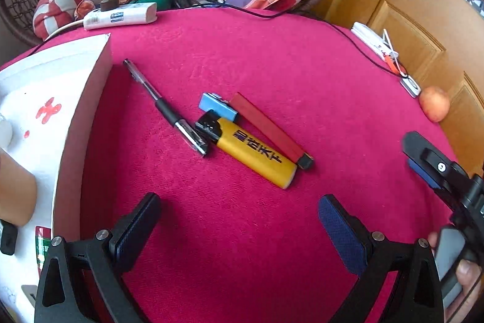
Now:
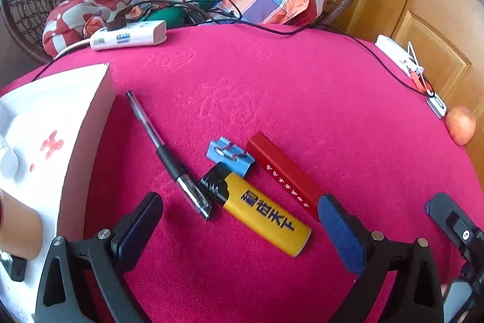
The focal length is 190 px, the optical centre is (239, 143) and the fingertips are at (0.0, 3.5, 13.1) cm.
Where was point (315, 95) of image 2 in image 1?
[294, 68]
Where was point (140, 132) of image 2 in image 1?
[137, 92]
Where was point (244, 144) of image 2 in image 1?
[230, 98]
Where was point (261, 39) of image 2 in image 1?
[244, 20]
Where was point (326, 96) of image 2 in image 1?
[304, 69]
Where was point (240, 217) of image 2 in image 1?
[233, 152]
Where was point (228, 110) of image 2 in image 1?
[216, 73]
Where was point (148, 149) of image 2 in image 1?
[146, 106]
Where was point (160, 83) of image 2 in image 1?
[154, 54]
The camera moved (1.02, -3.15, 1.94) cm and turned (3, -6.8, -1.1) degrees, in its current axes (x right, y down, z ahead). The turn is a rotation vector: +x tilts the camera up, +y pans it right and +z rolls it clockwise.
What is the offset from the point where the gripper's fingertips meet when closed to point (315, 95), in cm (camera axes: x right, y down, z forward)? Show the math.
Same point in image 1: (294, 68)
Lens distortion: too large to triangulate
Depth by eye ≈ 19.9 cm
Right of the camera ≈ 8.7 cm
Down from the camera ≈ -5.5 cm
From the fingertips = (right, down, depth) - fingertips = (8.7, -5.5, 19.9) - (0.0, 3.5, 13.1) = (8.7, -9.0, 6.8) cm
Between the fingers? no
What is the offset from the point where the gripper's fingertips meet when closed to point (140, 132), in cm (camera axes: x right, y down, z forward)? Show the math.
Same point in image 1: (137, 92)
Lens distortion: too large to triangulate
Depth by eye ≈ 14.7 cm
Right of the camera ≈ -8.5 cm
Down from the camera ≈ -1.0 cm
From the fingertips = (right, down, depth) - fingertips = (-8.5, -1.0, 14.7) - (0.0, 3.5, 13.1) = (-8.5, -4.5, 1.6) cm
Between the fingers? no
